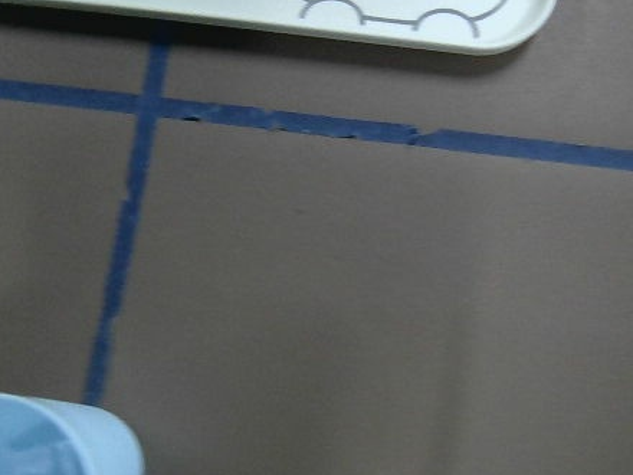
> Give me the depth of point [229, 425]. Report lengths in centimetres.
29.5
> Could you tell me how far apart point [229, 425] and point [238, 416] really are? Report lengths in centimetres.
0.5
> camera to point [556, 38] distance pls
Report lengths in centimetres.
32.0
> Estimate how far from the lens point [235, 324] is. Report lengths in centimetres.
30.3
